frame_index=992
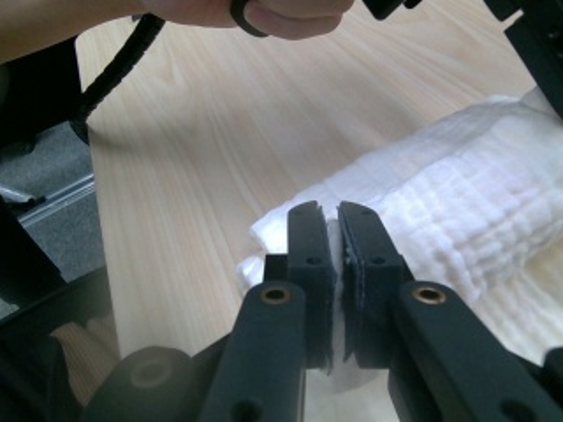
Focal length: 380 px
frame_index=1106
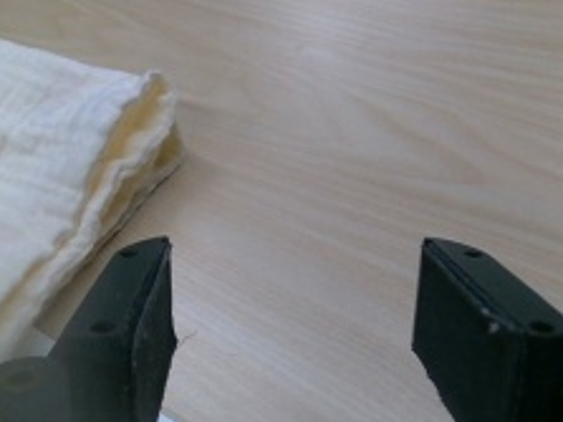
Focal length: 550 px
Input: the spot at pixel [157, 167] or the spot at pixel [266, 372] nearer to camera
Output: the spot at pixel [266, 372]
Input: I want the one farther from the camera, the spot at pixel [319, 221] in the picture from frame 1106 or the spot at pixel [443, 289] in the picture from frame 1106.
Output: the spot at pixel [319, 221] in the picture from frame 1106
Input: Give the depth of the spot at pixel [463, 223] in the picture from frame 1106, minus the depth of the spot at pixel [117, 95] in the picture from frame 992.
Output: -11.8 cm
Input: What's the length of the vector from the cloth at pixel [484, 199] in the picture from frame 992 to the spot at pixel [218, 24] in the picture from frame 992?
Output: 13.6 cm
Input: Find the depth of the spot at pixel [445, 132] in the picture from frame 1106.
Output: 22.0 cm
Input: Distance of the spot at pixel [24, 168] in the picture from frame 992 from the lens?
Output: 145.5 cm
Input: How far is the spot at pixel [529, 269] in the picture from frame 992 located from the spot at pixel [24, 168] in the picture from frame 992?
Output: 169.3 cm
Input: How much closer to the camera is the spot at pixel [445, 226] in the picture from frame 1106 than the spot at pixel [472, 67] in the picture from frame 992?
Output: 3.5 cm
